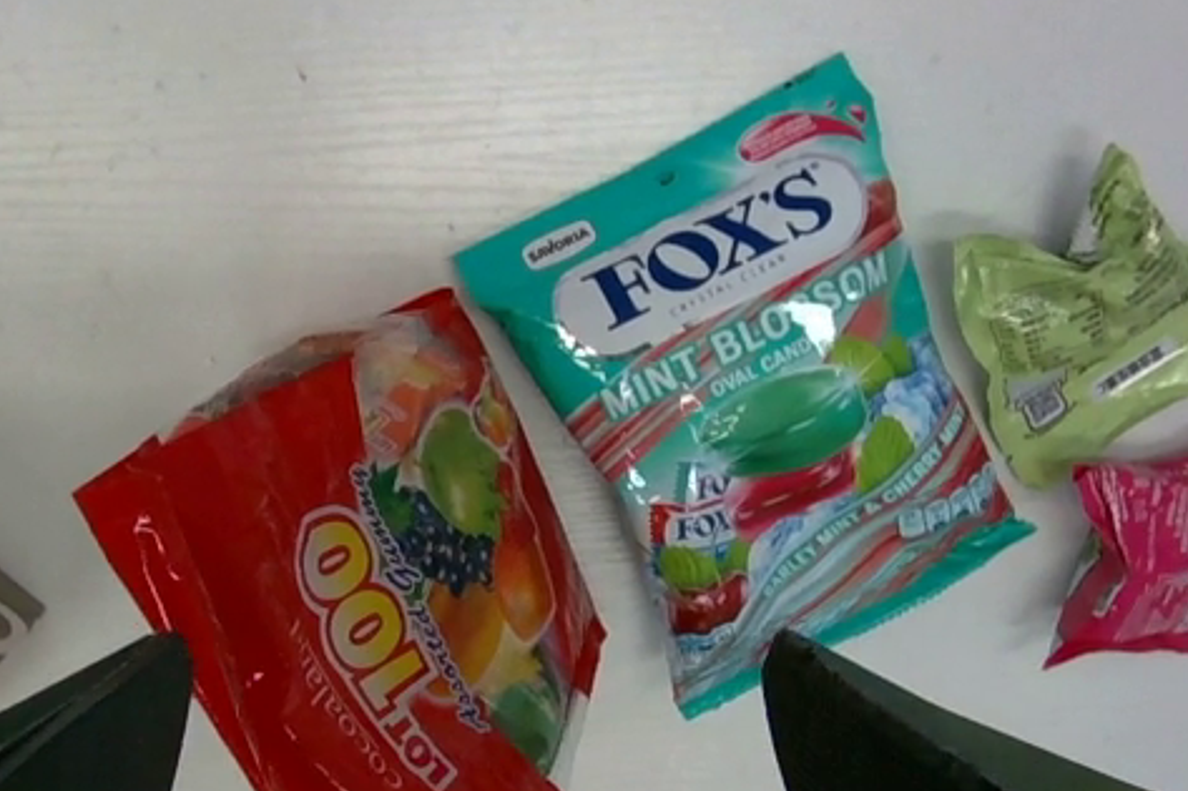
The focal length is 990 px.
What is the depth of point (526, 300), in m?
0.306
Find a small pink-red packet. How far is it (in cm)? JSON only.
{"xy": [1171, 566], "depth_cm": 33.6}
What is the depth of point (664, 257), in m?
0.301
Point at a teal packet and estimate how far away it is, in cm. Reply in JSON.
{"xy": [714, 312], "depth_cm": 29.7}
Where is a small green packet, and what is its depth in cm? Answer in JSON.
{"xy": [1093, 337], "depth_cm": 31.8}
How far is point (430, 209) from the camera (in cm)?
31.7
